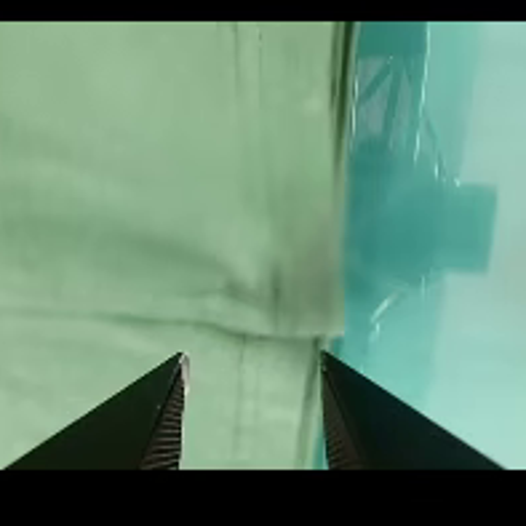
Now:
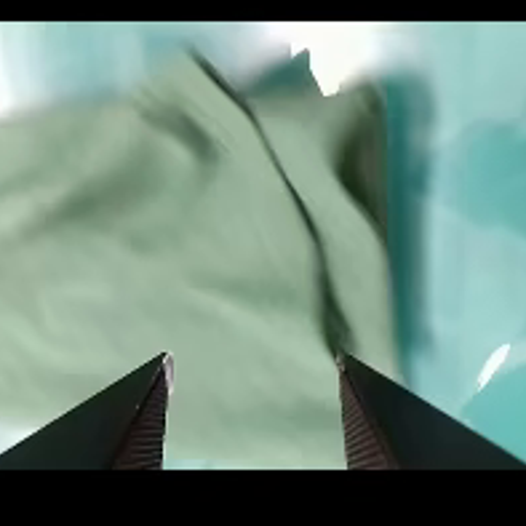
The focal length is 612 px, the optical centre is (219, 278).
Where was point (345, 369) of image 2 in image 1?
on the gripper
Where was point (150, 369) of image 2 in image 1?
on the gripper
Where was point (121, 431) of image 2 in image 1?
on the gripper
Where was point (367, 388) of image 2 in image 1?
on the gripper
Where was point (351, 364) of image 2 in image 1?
on the gripper
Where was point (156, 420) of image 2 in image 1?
on the gripper
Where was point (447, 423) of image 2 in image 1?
on the gripper
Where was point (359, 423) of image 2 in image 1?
on the gripper
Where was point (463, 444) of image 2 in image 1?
on the gripper
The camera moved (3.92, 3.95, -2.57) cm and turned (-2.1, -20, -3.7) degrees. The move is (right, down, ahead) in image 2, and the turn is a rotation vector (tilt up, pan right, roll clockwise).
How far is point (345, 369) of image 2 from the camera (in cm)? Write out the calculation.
Match in image 1: it moves with the camera, so can't triangulate
Depth ≈ 15.2 cm
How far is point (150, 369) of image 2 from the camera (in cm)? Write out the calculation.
Match in image 1: it moves with the camera, so can't triangulate
Depth ≈ 15.4 cm
